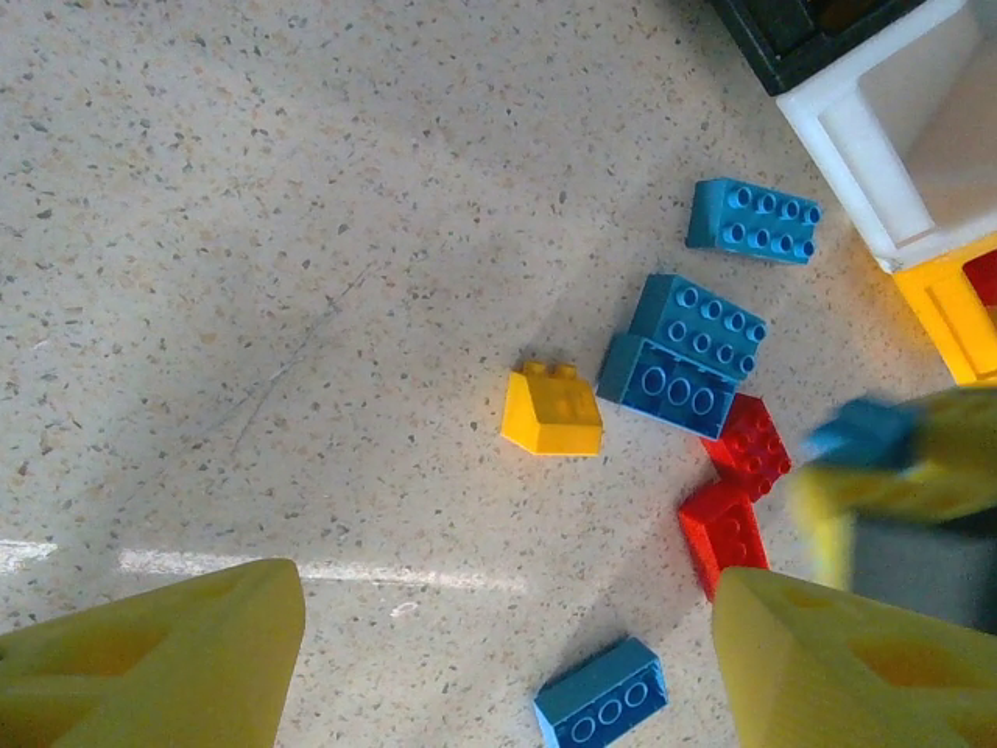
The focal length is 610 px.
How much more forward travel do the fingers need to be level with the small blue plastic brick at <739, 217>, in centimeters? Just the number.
21.6
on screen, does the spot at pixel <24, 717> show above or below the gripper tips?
below
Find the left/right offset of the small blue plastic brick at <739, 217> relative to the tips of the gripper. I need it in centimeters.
10.6 to the right
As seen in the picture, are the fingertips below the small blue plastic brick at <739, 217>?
yes
